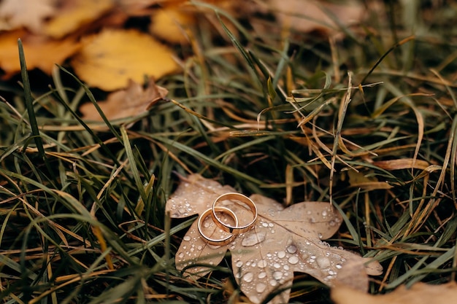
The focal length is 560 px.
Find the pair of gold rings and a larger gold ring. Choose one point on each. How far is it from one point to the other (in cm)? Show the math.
Pair of gold rings: pixel (230, 213), depth ≈ 26.3 cm
Larger gold ring: pixel (235, 198), depth ≈ 26.9 cm
Offset across the image ≈ 0.7 cm
Depth offset = 26.9 - 26.3 = 0.6 cm
Distance = √(offset across the image² + depth offset²) = √(0.7² + 0.6²) = 0.9 cm
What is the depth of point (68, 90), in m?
0.323
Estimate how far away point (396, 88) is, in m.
0.309
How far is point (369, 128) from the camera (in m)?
0.293
